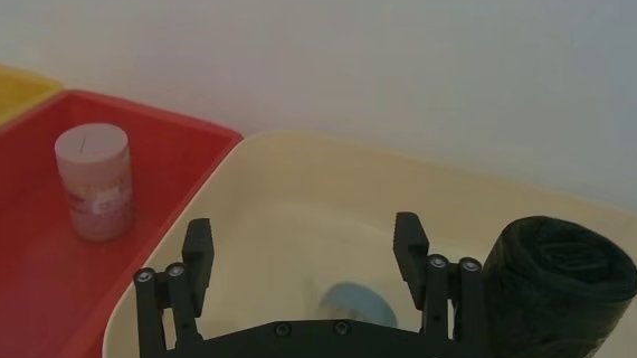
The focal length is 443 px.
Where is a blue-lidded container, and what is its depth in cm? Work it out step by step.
Position in the image: (356, 301)
Edge pixels: (322, 297), (390, 307)
Span in pixels = √((390 - 322)² + (307 - 297)²) = 69 px
Actual span ≈ 5.0 cm
Depth = focal length × actual span / span in pixels = 443 × 5.0 / 69 = 32.1 cm
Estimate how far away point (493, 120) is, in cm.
39.1
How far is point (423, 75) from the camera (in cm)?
38.7
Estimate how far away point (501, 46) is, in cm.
36.0
